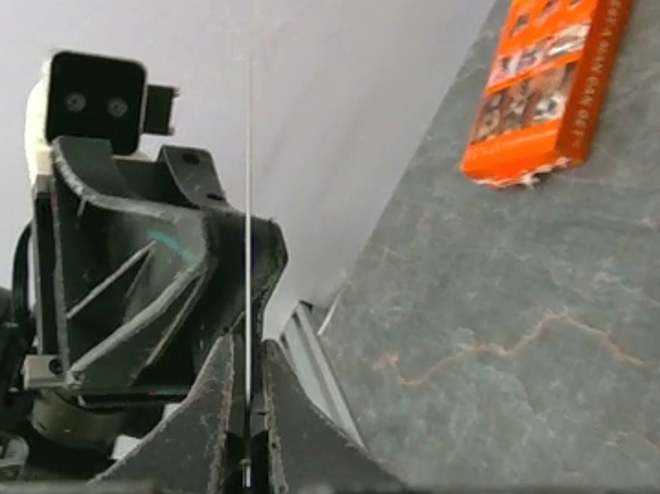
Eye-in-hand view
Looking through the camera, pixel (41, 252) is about 25.5cm away.
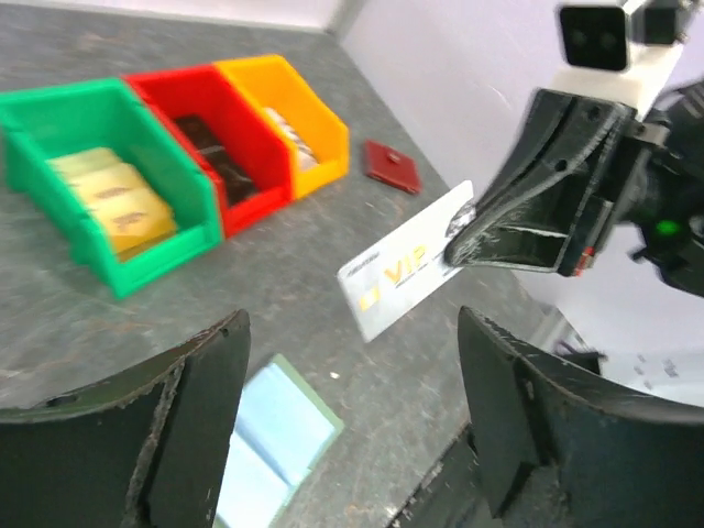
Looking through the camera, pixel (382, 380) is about 51.3cm away.
